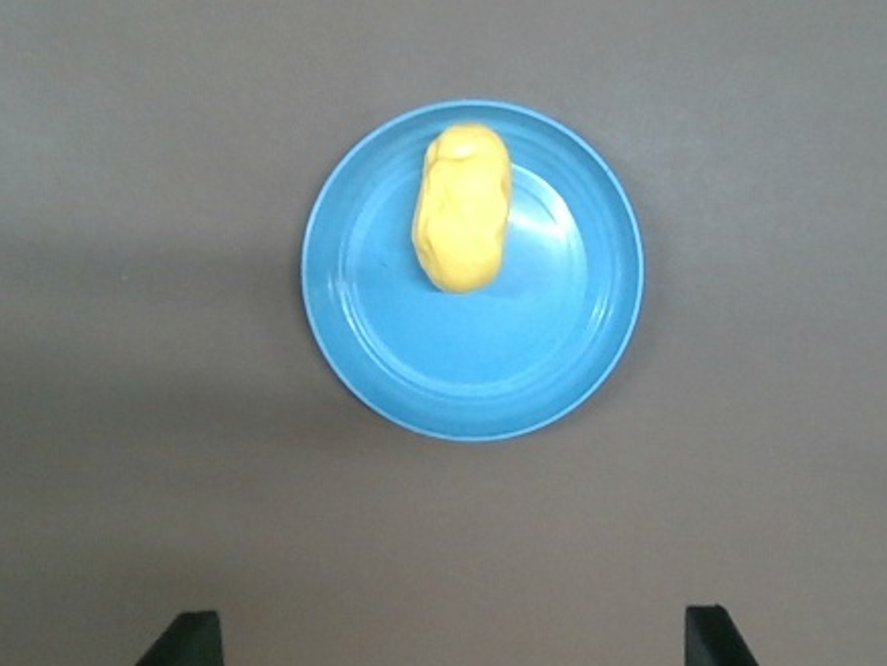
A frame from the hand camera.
Prompt: How much lateral travel brings the tool tip in line with the plate located at [494, 362]? In m, please.
Response: right 0.007 m

Prompt: Going by the picture from the wrist, should the gripper shift up or shift down to point at the yellow potato located at [463, 210]?
Response: up

Prompt: how far forward must the claw go to be level with the yellow potato located at [463, 210]
In m, please.
Response: 0.263 m

